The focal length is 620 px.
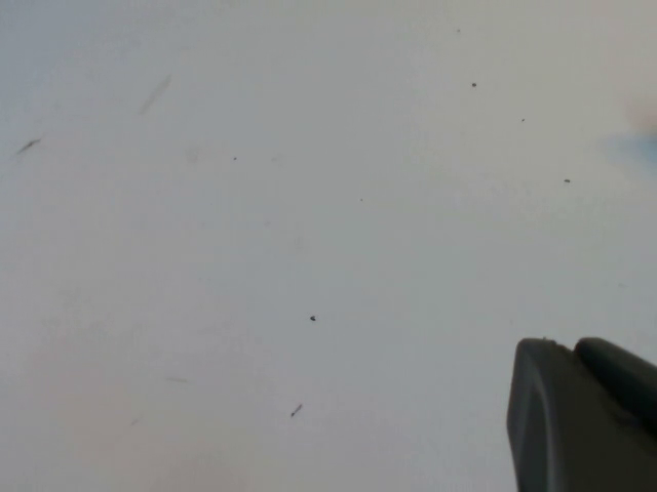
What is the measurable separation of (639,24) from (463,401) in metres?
0.369

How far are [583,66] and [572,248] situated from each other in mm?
188

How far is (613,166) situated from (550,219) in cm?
6.1

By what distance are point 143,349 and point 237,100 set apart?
214 millimetres

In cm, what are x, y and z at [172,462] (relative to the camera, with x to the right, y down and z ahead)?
(-5.9, 7.9, 24.2)

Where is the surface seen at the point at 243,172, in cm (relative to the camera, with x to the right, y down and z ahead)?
(-4.9, -5.2, 37.4)

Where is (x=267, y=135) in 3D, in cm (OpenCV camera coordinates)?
(-3.7, -8.0, 40.1)

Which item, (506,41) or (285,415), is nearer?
(285,415)

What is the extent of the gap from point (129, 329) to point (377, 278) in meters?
0.119

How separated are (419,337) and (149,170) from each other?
0.204 meters

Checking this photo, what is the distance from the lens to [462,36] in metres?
0.477

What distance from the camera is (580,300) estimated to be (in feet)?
0.929

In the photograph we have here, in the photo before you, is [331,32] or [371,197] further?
[331,32]

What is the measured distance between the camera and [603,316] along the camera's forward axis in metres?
0.276

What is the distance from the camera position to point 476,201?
339 mm

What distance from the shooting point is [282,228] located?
1.100 ft

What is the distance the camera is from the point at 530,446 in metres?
0.101

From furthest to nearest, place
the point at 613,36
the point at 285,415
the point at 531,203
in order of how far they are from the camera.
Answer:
the point at 613,36 → the point at 531,203 → the point at 285,415

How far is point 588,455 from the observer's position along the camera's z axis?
0.075m

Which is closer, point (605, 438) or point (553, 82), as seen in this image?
point (605, 438)

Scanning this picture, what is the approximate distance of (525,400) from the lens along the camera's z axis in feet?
0.343

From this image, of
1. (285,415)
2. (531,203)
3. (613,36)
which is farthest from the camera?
(613,36)

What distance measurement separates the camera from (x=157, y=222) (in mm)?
346
